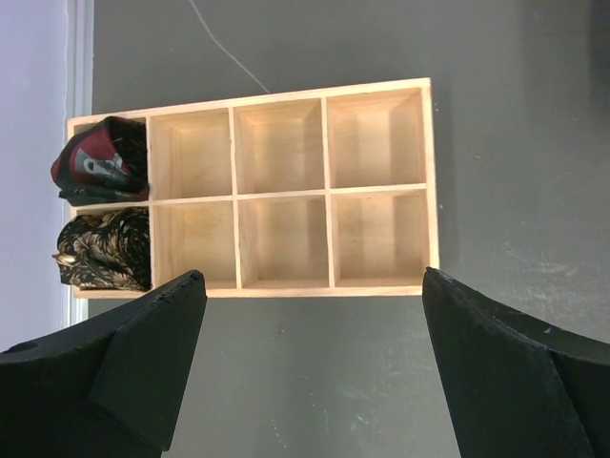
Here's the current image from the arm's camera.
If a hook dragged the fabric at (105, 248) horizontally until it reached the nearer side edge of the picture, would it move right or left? left
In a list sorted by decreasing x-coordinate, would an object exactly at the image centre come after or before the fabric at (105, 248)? before
